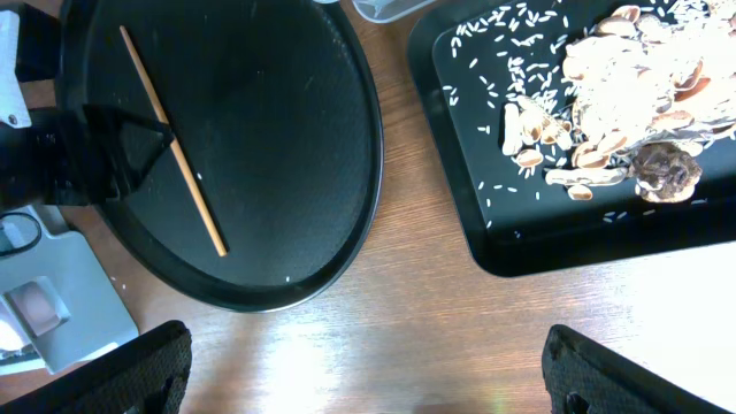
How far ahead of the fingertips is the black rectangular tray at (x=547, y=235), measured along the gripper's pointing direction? approximately 178 mm
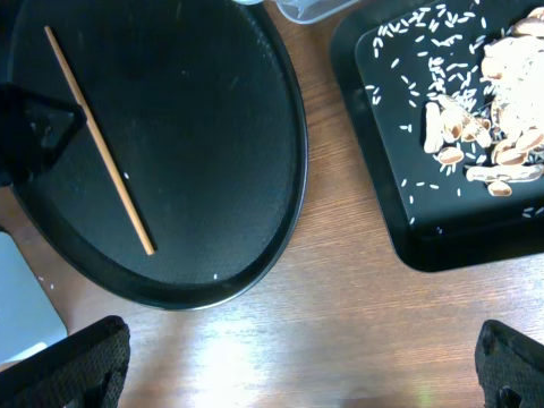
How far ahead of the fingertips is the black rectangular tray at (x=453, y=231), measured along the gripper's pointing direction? approximately 185 mm
